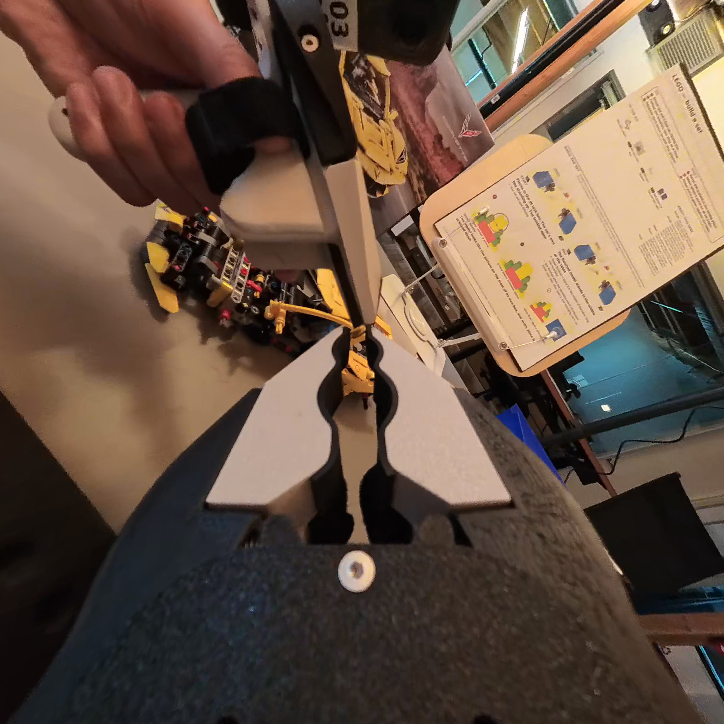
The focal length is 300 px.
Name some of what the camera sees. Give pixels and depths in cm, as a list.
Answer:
- black strap [235, 125]: 11.3 cm
- tilted wooden board [533, 149]: 47.0 cm

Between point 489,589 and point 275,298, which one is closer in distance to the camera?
point 489,589

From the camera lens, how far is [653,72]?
266.6 centimetres

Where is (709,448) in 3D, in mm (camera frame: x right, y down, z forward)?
(4015, 995, 3506)

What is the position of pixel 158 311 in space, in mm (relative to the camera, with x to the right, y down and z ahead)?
(-132, -33, 198)

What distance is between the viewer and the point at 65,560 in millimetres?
106

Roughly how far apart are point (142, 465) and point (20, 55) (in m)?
0.285

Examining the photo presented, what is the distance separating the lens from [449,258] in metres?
0.474

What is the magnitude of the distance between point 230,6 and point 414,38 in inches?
3.70

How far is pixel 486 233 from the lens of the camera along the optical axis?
48.5 cm

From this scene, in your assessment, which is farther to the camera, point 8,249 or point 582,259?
point 582,259

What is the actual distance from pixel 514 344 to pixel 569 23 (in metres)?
2.490

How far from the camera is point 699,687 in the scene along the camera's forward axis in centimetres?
312.1

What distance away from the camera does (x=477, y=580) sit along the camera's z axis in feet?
0.158

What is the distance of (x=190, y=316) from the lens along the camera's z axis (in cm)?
21.5

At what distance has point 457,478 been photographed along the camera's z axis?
0.224 ft

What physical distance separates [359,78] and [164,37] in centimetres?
44.9

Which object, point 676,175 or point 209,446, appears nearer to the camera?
point 209,446
